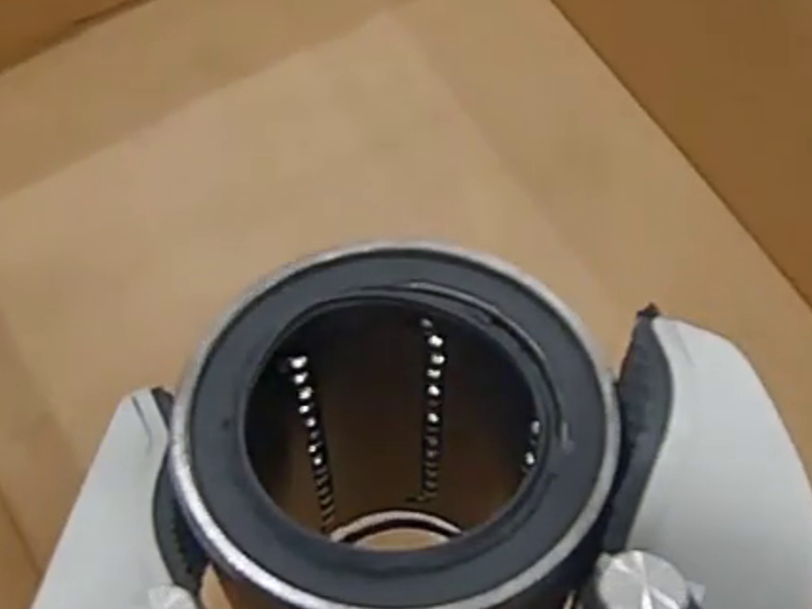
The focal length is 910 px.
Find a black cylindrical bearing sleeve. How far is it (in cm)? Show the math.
Pixel: (387, 587)
Edges: (225, 586), (612, 383)
Size in the image = sqrt((612 - 225)^2 + (586 - 383)^2) = 437 px
Physical size: about 5.1 cm
Distance = focal length * physical size / size in the image = 910 * 5.1 / 437 = 10.6 cm
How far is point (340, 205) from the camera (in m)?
0.246
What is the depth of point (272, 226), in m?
0.244
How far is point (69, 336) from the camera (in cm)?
23.2
